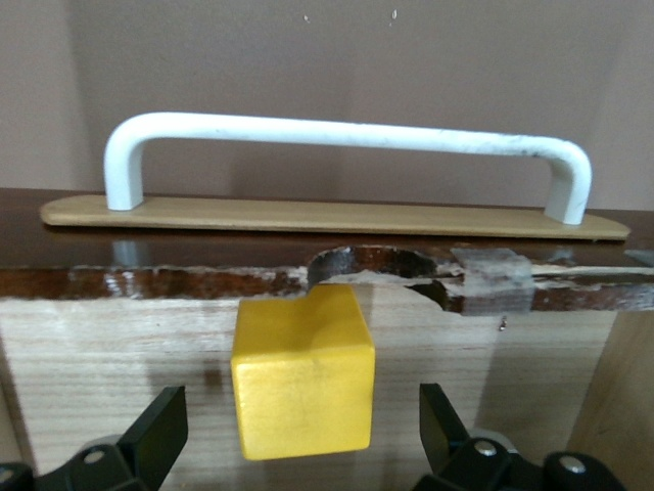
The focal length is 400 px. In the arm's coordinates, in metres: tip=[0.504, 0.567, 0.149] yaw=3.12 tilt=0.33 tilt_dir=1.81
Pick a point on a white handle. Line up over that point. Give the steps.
White handle: pixel (347, 138)
Spot straight below the gripper: (303, 391)
Gap right in the image ≈ 0.018 m
Gap up in the image ≈ 0.101 m
Image right, in the arm's axes = (cos(yaw), sin(yaw)) = (cos(3.12), sin(3.12)) = (-1.000, 0.022)
Image up, in the arm's axes = (-sin(yaw), cos(yaw)) = (-0.022, -1.000)
Move = gap right · image right + gap up · image up = 0.018 · (-1.000, 0.022) + 0.101 · (-0.022, -1.000) = (-0.020, -0.101) m
Target = tip + move = (0.504, 0.567) + (-0.020, -0.101) = (0.484, 0.466) m
Distance to move = √((-0.020)² + (-0.101)²) = 0.103 m
Lined up to begin with (within 0.02 m)? 0.103 ≥ 0.02, so no
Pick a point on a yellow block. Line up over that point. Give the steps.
Yellow block: pixel (302, 372)
Spot straight below the gripper: (303, 391)
Gap right in the image ≈ 0.000 m
Gap up in the image ≈ 0.028 m
Image right, in the arm's axes = (cos(yaw), sin(yaw)) = (cos(3.12), sin(3.12)) = (-1.000, 0.022)
Image up, in the arm's axes = (-sin(yaw), cos(yaw)) = (-0.022, -1.000)
Move = gap right · image right + gap up · image up = 0.000 · (-1.000, 0.022) + 0.028 · (-0.022, -1.000) = (-0.001, -0.028) m
Target = tip + move = (0.504, 0.567) + (-0.001, -0.028) = (0.503, 0.539) m
Distance to move = √((-0.001)² + (-0.028)²) = 0.028 m
Lined up to begin with (within 0.02 m)? 0.028 ≥ 0.02, so no
